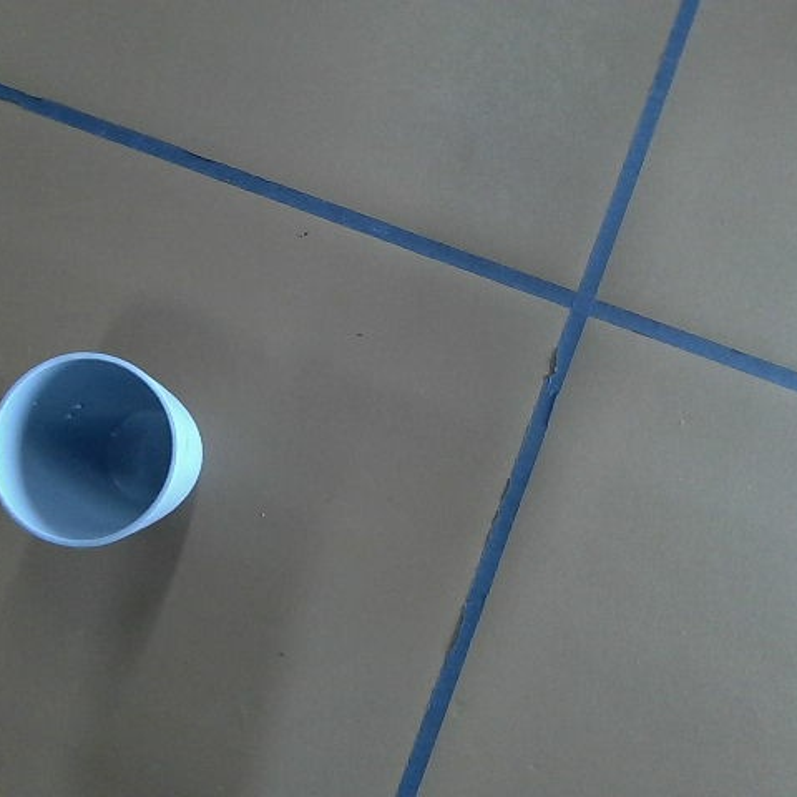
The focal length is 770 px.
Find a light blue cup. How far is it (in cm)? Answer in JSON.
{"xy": [92, 447], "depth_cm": 40.7}
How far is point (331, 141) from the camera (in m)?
0.435
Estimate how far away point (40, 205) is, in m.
0.431
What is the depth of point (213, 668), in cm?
40.6
